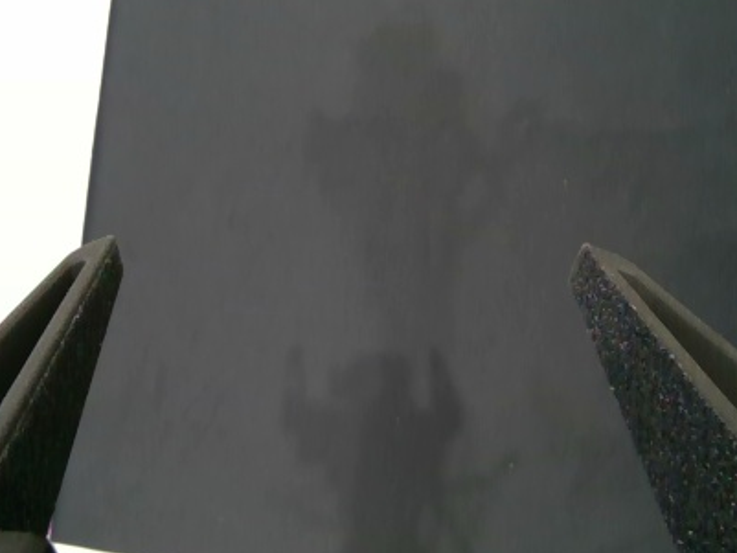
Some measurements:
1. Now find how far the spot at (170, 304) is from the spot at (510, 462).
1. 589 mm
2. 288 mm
2
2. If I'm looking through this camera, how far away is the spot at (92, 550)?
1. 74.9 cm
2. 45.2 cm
2
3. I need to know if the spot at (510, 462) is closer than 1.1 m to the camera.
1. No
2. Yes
2
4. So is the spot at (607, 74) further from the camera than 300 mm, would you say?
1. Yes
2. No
1
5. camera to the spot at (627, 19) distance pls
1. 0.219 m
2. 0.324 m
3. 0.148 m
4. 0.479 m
4
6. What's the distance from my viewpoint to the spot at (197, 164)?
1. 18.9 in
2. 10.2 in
1
